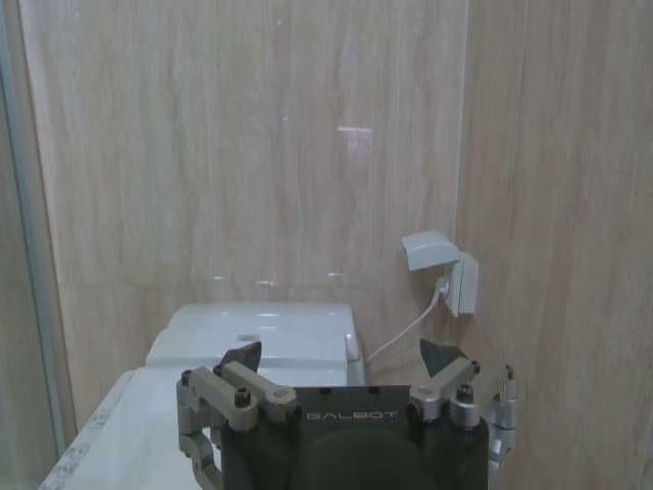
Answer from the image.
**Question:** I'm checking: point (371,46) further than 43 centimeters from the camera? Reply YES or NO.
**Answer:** YES

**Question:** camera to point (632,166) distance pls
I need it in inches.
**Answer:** About 14.4 inches

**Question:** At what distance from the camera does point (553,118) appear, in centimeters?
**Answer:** About 48.2 centimeters

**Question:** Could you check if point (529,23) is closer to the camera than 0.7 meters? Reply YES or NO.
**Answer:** YES

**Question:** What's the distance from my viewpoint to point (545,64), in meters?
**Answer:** About 0.499 meters

